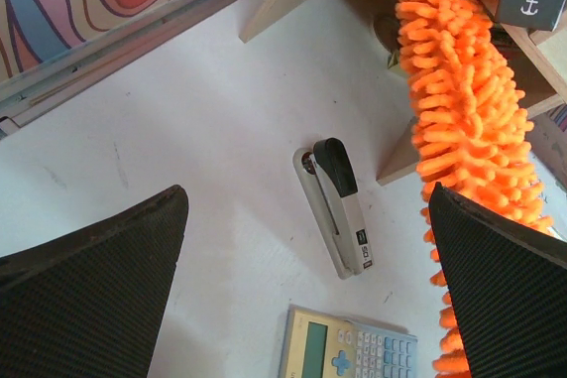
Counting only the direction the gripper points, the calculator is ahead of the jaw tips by 0.2 inches.
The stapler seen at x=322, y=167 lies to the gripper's right.
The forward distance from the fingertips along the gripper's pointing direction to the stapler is 6.6 inches.
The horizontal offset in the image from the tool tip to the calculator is 0.7 inches to the right.
